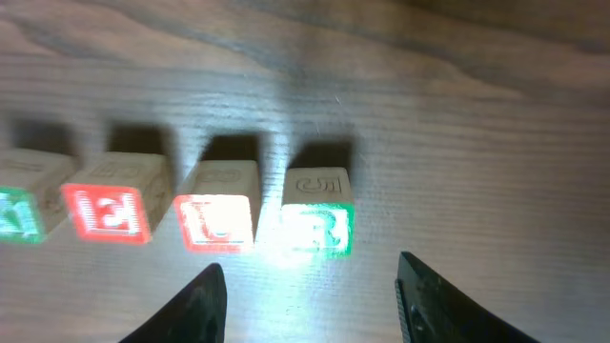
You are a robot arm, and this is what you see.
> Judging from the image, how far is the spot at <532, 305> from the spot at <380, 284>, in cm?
10.2
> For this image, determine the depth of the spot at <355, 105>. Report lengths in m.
0.136
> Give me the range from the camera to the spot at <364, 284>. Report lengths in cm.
19.0
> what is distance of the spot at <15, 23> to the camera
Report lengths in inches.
4.8
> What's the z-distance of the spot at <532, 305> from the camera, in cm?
19.7
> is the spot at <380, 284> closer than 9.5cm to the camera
No.
